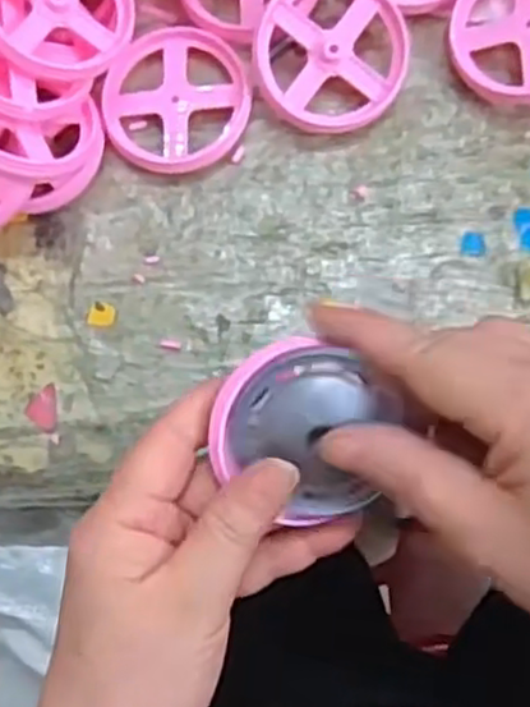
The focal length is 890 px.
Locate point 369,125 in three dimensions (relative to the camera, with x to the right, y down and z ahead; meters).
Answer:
(0.044, -0.098, 0.391)

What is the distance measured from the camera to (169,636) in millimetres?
270

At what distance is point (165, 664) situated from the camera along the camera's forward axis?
0.884 ft

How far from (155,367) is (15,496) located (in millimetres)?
81

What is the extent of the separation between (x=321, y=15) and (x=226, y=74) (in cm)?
5.1

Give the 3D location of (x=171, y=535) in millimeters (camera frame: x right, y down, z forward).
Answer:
(-31, 60, 292)

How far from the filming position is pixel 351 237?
15.05 inches

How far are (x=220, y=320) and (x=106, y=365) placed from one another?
2.05 inches

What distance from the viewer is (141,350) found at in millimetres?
376

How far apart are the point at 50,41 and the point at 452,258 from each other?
7.43 inches

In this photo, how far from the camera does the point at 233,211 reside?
388mm

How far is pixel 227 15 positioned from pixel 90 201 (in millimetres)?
107

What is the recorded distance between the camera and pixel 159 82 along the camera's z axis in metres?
0.400

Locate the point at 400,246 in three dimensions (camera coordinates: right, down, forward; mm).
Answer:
(56, -45, 380)

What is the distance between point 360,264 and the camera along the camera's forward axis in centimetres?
38.0

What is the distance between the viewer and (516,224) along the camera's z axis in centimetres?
38.1

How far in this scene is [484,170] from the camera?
385 millimetres

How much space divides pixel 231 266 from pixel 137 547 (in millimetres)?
144
